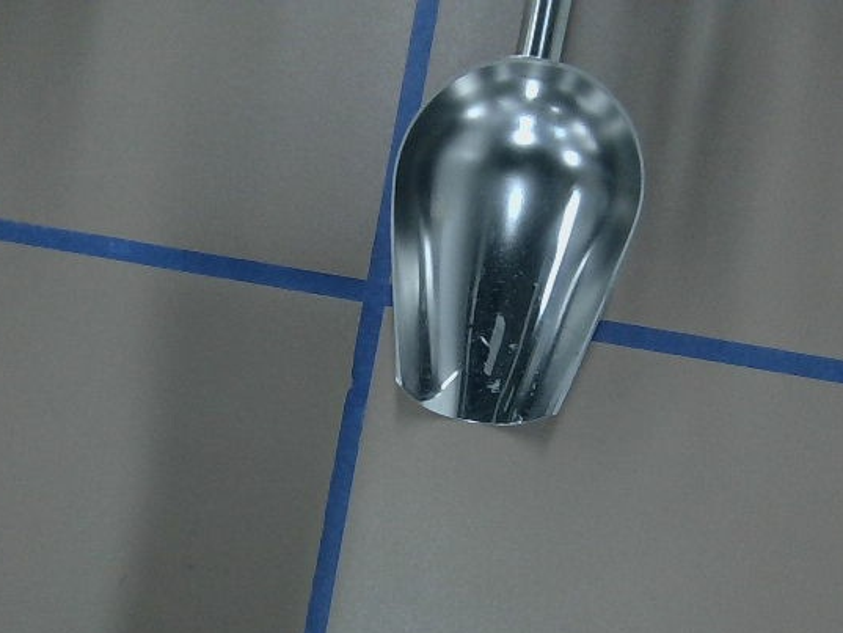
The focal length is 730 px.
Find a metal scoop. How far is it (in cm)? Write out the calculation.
Location: (514, 236)
Edges: (434, 413), (565, 64)
Apparent size = sqrt((565 - 434)^2 + (413 - 64)^2) = 373 px
Physical size: about 14.7 cm
Distance = focal length * physical size / apparent size = 730 * 14.7 / 373 = 28.8 cm
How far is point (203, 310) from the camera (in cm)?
33.4
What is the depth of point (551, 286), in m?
0.294
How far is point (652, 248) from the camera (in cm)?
32.1
